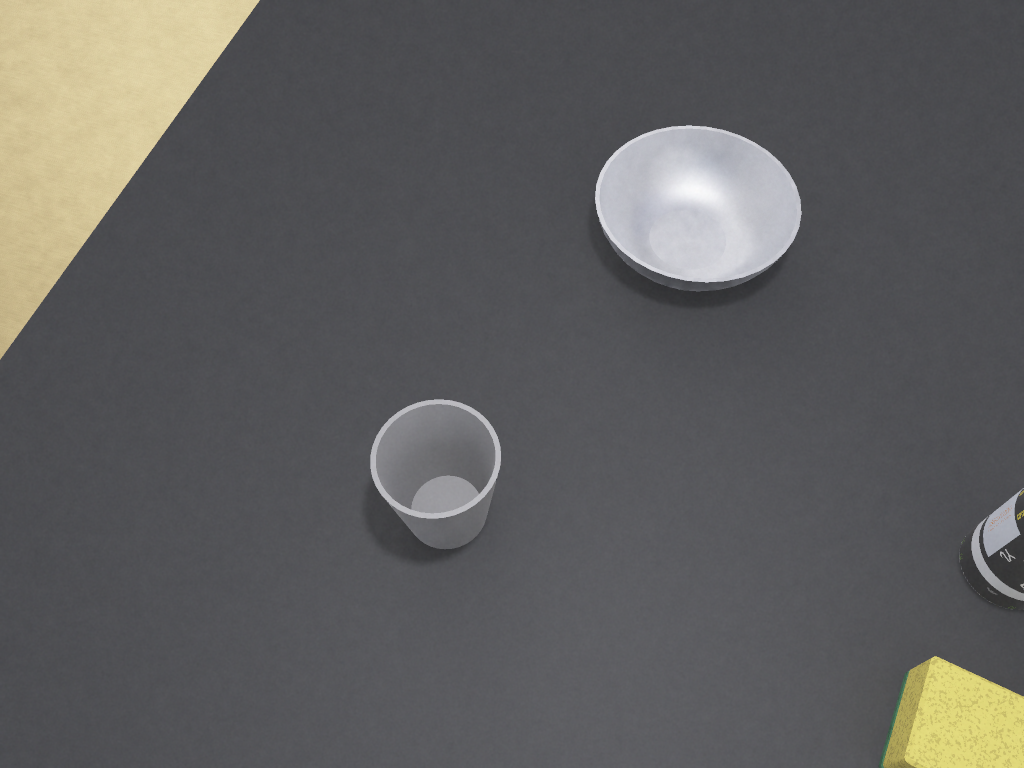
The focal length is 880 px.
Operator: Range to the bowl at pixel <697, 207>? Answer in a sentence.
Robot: I'd estimate 66.5 cm.
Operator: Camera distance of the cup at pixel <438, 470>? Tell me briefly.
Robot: 55.3 cm from the camera.
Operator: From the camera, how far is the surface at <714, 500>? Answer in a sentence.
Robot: The camera is 55.2 cm from the surface at <714, 500>.
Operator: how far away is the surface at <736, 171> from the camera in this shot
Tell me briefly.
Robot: Around 65.4 cm.
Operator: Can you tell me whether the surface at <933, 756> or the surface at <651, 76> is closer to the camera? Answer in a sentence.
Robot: The surface at <933, 756> is closer.
